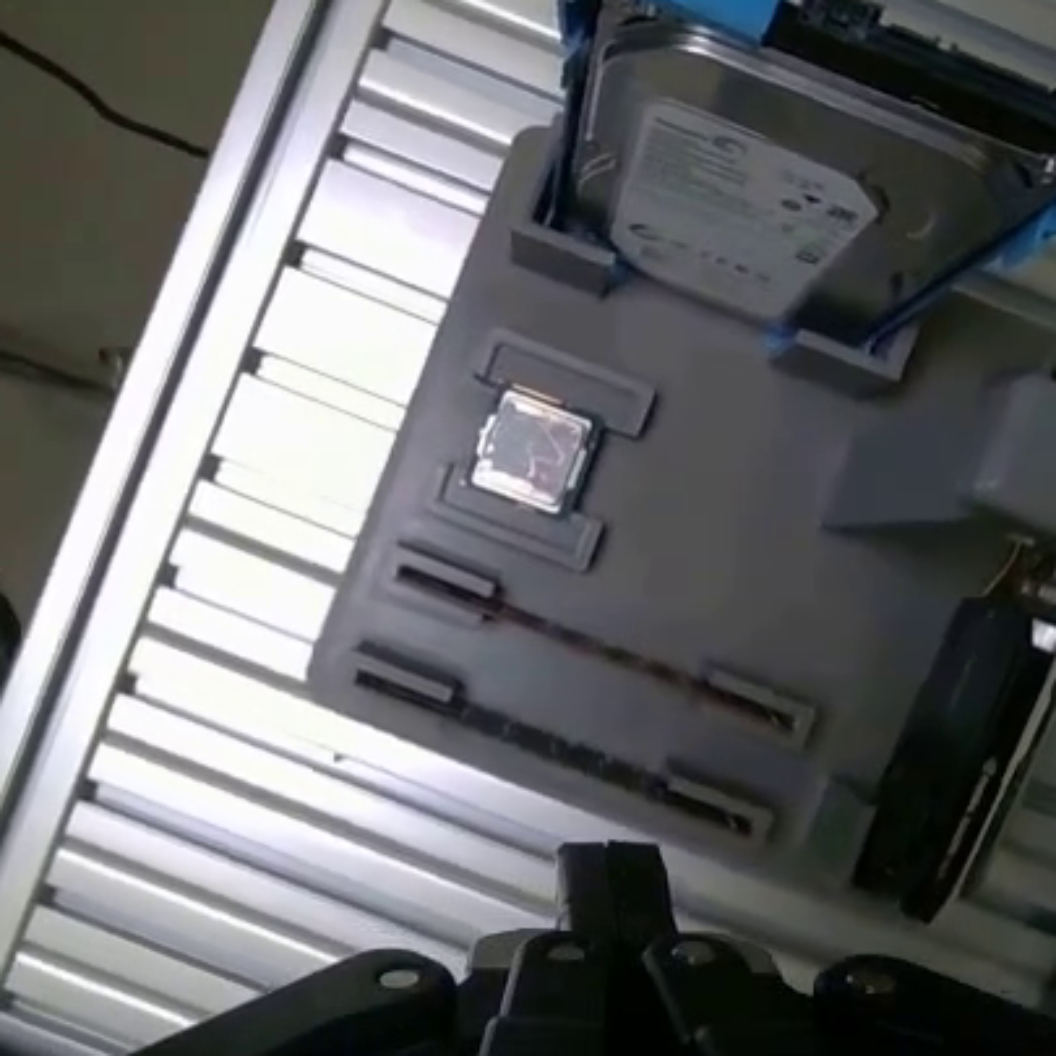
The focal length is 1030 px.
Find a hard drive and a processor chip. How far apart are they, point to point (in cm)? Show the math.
Hard drive: at (809, 178), depth ≈ 23.3 cm
Processor chip: at (535, 444), depth ≈ 33.4 cm
Gap across the image ≈ 7.8 cm
Depth gap = 33.4 - 23.3 = 10.1 cm
Distance = √(gap across the image² + depth gap²) = √(7.8² + 10.1²) = 12.8 cm
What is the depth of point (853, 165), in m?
0.22
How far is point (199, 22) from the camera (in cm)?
115.9
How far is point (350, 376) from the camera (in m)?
0.35
